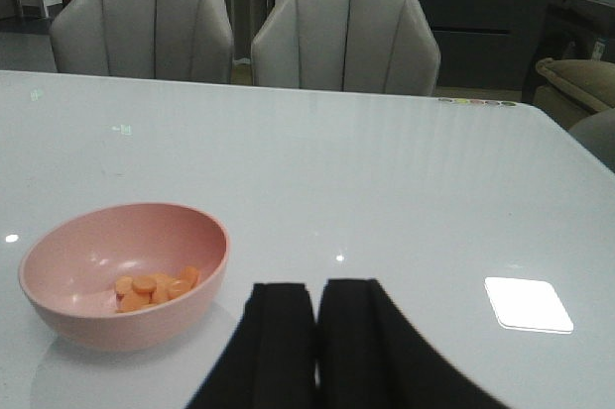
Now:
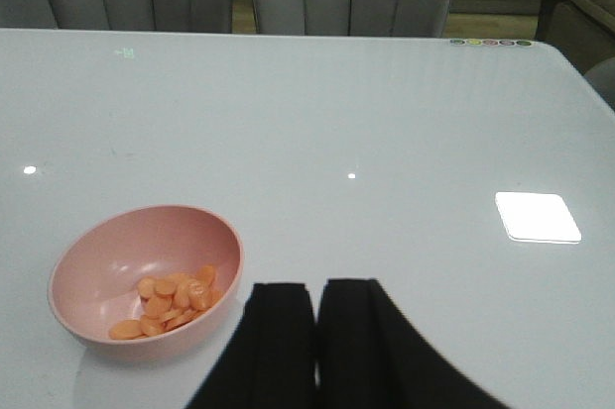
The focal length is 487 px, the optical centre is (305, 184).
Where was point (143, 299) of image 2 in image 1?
[118, 296]
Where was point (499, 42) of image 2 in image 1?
[485, 101]
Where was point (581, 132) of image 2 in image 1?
[569, 175]
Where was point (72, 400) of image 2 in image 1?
[30, 393]
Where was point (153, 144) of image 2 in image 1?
[144, 166]
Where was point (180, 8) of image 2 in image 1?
[180, 70]
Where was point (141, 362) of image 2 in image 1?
[110, 359]
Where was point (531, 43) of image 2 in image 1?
[515, 104]
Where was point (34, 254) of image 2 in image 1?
[8, 254]
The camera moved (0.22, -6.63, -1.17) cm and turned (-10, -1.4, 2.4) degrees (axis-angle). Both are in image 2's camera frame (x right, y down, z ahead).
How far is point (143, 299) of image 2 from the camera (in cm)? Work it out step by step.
Match in image 1: (118, 296)
Lens distortion: small
Corrected for the turn = (118, 296) rotated by (10, 1.4, -2.4) degrees = (139, 216)
Shift in y = 216 - 299 = -83 px
Pixels from centre = 216 - 184 = 32 px
Depth = (focal length * move down - pixels from centre * move ahead) / shift = (487 * (-6.63) - 32 * (-1.17)) / (-83) = (-3228.81 - (-37.44)) / (-83) = -3191.37 / (-83) = 38.5 cm
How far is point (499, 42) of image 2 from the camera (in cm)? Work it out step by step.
Match in image 1: (485, 101)
Lens distortion: small
Corrected for the turn = (485, 101) rotated by (10, 1.4, -2.4) degrees = (502, 0)
Shift in y = 0 - 42 = -42 px
Pixels from centre = 0 - 184 = -184 px
Depth = (focal length * move down - pixels from centre * move ahead) / shift = (487 * (-6.63) - (-184) * (-1.17)) / (-42) = (-3228.81 - 215.28) / (-42) = -3444.09 / (-42) = 82.0 cm
